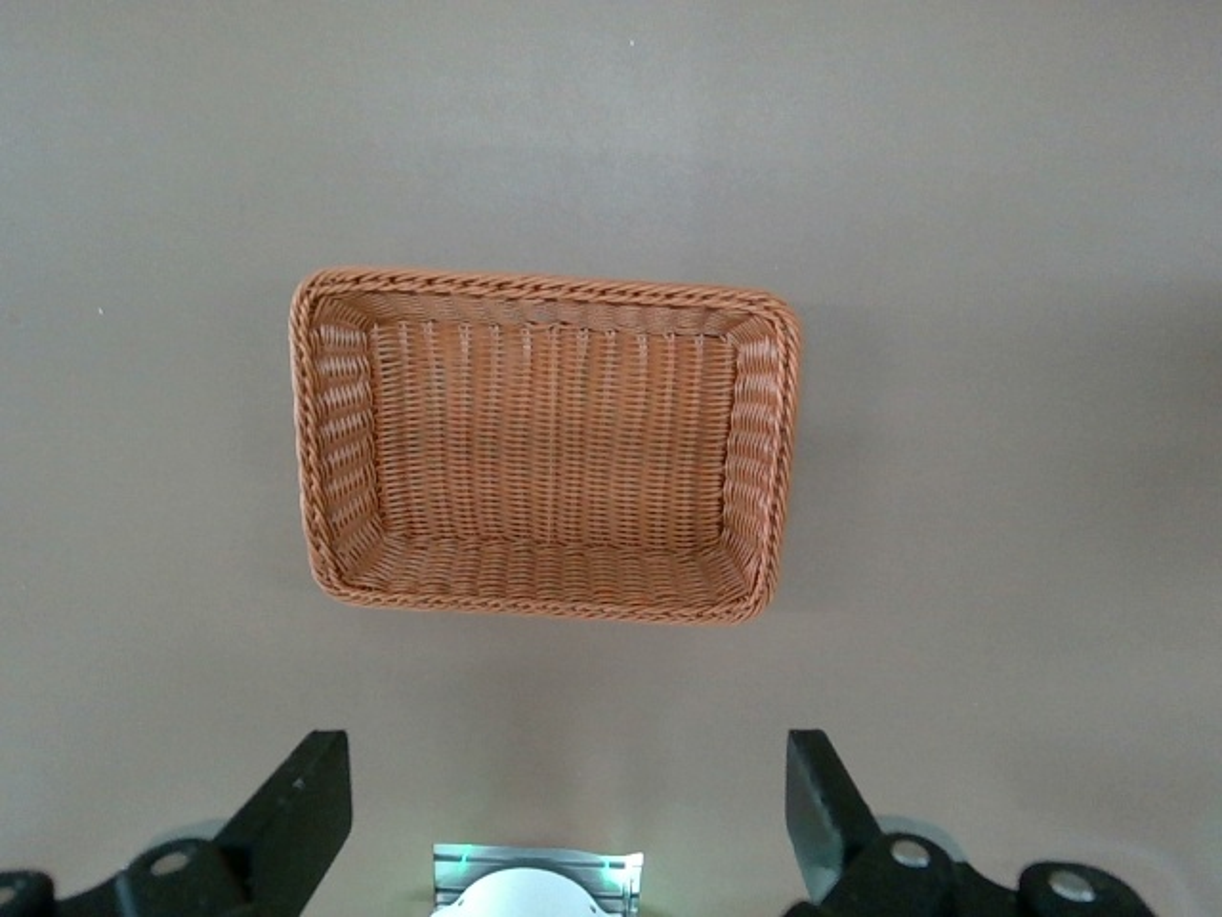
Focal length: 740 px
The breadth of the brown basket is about 24 cm.
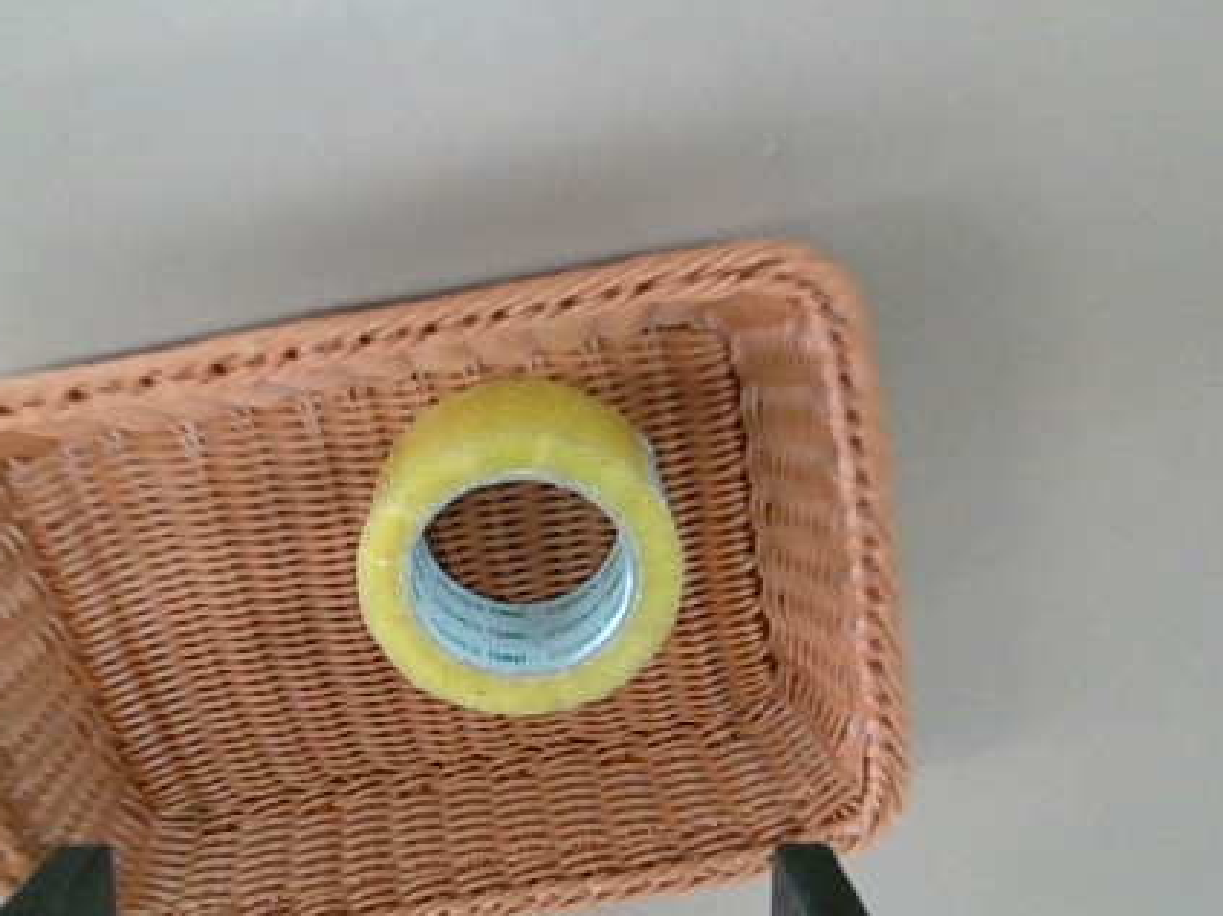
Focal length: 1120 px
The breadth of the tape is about 10 cm.
